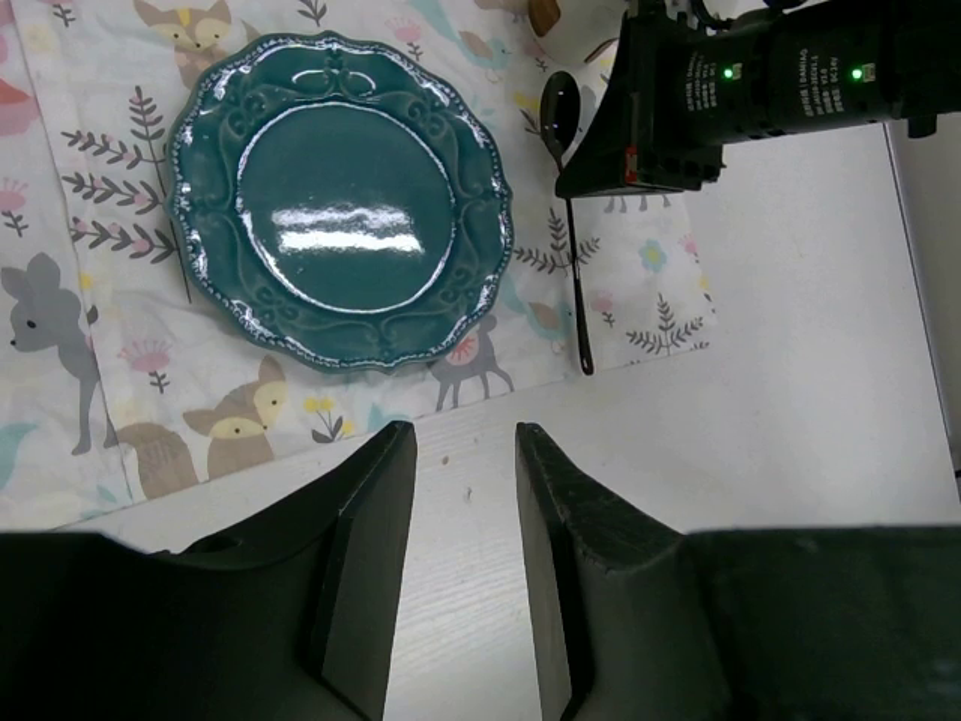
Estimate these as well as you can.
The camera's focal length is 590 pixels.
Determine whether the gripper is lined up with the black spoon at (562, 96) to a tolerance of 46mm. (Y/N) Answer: N
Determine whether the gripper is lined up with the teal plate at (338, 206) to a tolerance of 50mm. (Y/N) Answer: N
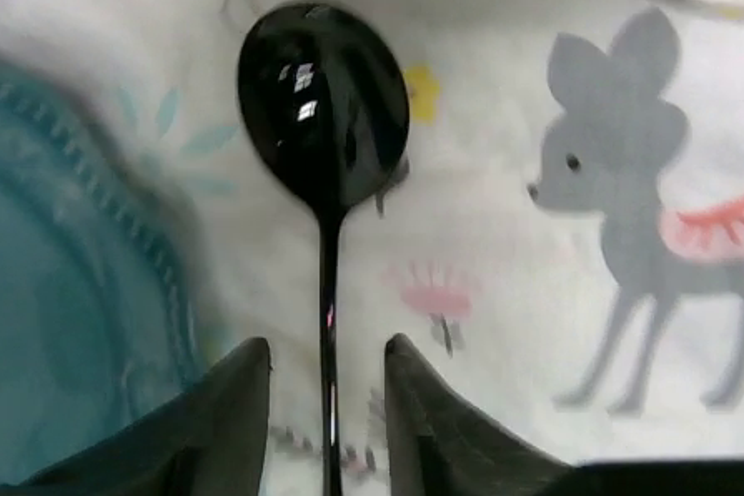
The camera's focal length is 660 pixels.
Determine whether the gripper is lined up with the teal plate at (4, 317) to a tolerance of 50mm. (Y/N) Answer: N
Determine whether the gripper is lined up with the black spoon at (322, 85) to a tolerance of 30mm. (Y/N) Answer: N
